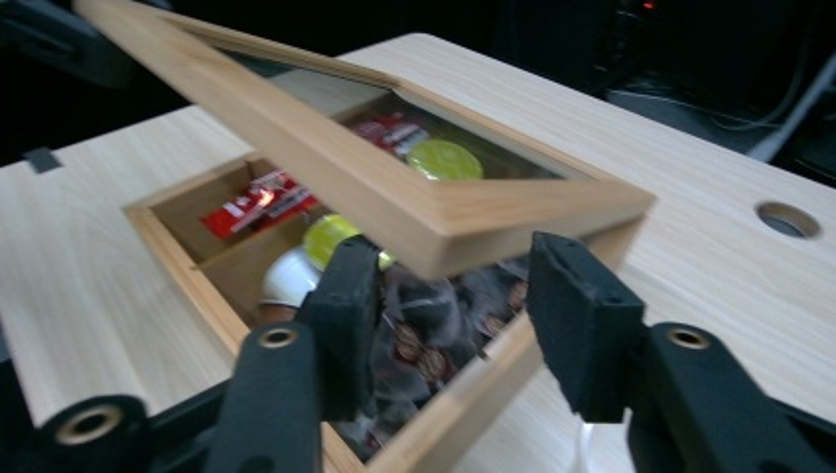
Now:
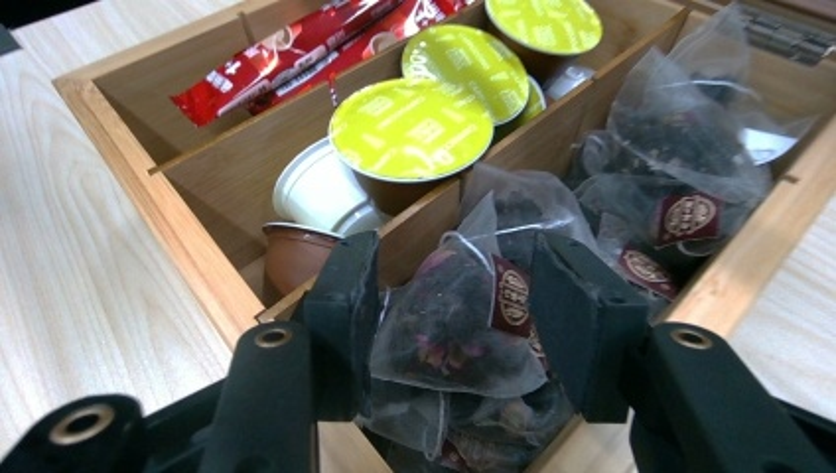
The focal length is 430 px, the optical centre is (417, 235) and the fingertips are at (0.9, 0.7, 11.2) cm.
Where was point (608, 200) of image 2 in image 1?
[482, 284]
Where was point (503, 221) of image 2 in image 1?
[408, 299]
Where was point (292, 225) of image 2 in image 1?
[276, 302]
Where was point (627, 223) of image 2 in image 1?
[492, 299]
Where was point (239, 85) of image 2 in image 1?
[246, 212]
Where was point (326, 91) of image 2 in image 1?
[302, 217]
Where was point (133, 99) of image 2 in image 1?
[174, 220]
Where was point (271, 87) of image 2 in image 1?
[267, 213]
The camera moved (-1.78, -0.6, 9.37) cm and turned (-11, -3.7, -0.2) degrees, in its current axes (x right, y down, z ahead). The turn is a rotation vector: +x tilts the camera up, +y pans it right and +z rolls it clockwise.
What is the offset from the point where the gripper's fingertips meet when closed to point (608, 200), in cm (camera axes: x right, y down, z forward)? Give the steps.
Match in image 1: (482, 284)
Lens distortion: small
Corrected for the turn = (482, 284) rotated by (11, 3.7, 0.2) degrees = (511, 202)
Parallax in x = 511 - 608 = -97 px
Pixels from centre = 511 - 417 = 94 px
Depth = (focal length * move right - pixels from centre * move ahead) / parallax = (430 * (-1.78) - 94 * 9.37) / (-97) = (-765.4 - 880.78) / (-97) = -1646.18 / (-97) = 17.0 cm
Right of the camera = (x - centre x) * depth / focal length = (608 - 417) * 17.0 / 430 = 7.6 cm
Down from the camera = (y - centre y) * depth / focal length = (200 - 235) * 17.0 / 430 = -1.4 cm
From the fingertips = (right, down, depth) - fingertips = (7.6, -1.4, 17.0) - (0.9, 0.7, 11.2) = (6.7, -2.1, 5.8) cm
Between the fingers? no
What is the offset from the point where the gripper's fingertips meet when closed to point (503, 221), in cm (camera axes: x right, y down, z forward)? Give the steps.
Match in image 1: (408, 299)
Lens distortion: small
Corrected for the turn = (408, 299) rotated by (11, 3.7, 0.2) degrees = (436, 216)
Parallax in x = 436 - 503 = -67 px
Pixels from centre = 436 - 417 = 19 px
Depth = (focal length * move right - pixels from centre * move ahead) / parallax = (430 * (-1.78) - 19 * 9.37) / (-67) = (-765.4 - 178.03) / (-67) = -943.43 / (-67) = 14.1 cm
Right of the camera = (x - centre x) * depth / focal length = (503 - 417) * 14.1 / 430 = 2.8 cm
Down from the camera = (y - centre y) * depth / focal length = (221 - 235) * 14.1 / 430 = -0.5 cm
From the fingertips = (right, down, depth) - fingertips = (2.8, -0.5, 14.1) - (0.9, 0.7, 11.2) = (1.9, -1.2, 2.9) cm
Between the fingers? no
